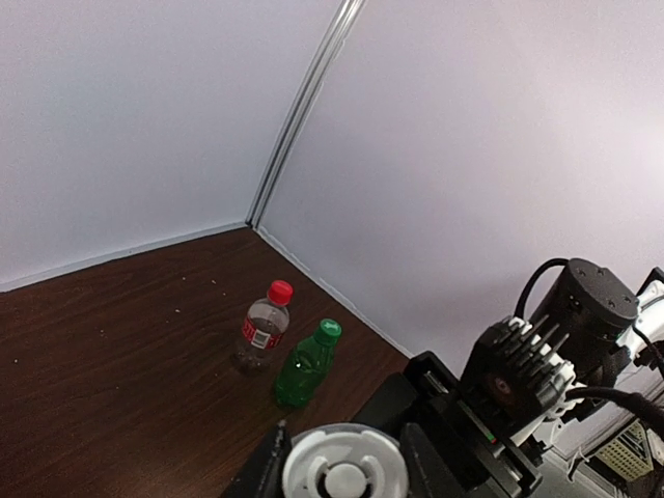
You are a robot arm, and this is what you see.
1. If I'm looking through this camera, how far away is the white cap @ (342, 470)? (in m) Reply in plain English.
About 0.077 m from the camera.
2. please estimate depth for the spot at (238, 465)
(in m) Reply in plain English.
0.376 m or so.
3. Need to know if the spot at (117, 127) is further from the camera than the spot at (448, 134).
no
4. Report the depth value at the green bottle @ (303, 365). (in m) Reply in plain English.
About 0.443 m.
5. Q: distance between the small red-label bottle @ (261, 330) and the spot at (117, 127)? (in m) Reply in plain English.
It comes to 0.385 m.
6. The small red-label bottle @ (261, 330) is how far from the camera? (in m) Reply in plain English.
I'd estimate 0.464 m.
